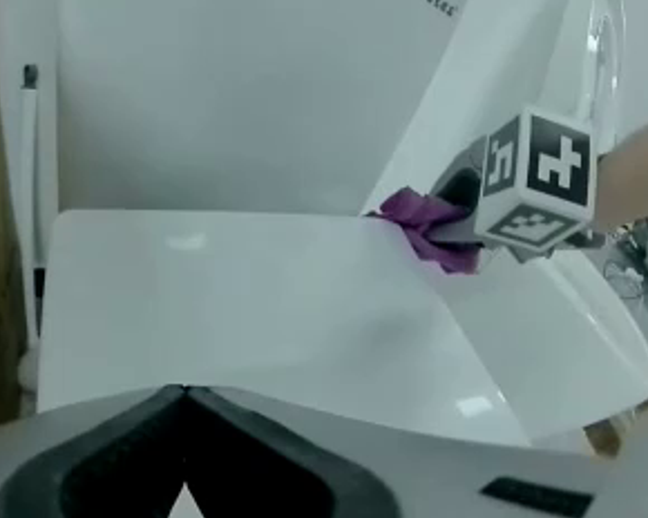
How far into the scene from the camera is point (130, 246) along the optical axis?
0.667ft

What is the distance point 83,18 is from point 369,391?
0.321 m

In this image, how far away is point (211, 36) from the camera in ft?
0.656

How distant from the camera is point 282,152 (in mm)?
313

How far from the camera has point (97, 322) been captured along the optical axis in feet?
0.537

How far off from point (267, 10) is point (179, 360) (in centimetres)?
24.7

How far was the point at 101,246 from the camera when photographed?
190mm

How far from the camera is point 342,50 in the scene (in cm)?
26.6

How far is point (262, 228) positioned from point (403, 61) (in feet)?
0.687

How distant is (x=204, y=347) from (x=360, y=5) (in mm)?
283

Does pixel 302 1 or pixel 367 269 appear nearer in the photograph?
pixel 302 1

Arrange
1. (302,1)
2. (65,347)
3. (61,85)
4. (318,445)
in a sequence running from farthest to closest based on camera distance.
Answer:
(302,1), (61,85), (65,347), (318,445)

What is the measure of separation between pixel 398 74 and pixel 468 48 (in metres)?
0.444

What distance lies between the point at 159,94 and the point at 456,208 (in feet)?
1.042

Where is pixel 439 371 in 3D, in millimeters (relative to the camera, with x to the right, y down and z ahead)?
(98, 92, 294)

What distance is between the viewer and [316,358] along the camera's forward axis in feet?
0.775

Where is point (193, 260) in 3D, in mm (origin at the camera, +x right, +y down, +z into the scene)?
(-90, 2, 226)

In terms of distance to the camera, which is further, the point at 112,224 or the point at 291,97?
the point at 291,97

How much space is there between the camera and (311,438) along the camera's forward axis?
81 millimetres

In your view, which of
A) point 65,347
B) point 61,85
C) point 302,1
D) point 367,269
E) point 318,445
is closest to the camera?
point 318,445

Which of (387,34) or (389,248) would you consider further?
(389,248)

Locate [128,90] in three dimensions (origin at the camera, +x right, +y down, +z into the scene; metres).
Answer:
(-0.132, -0.123, 0.194)

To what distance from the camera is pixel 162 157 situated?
0.814 feet
